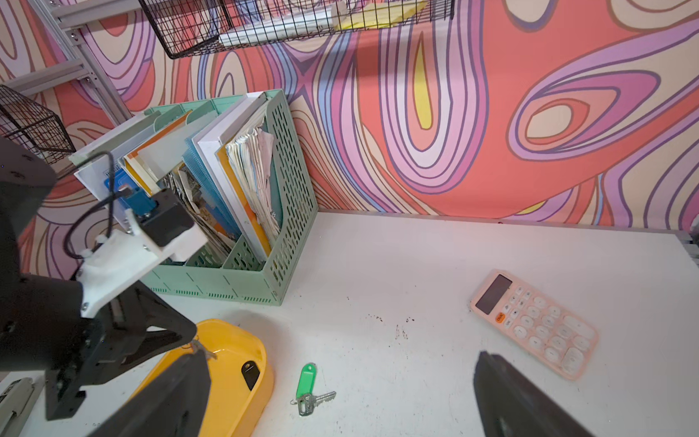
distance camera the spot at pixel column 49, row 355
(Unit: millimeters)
198 millimeters
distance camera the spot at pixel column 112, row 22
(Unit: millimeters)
577 millimeters
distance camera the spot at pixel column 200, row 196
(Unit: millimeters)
494 millimeters
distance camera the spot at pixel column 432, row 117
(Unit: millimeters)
510 millimeters
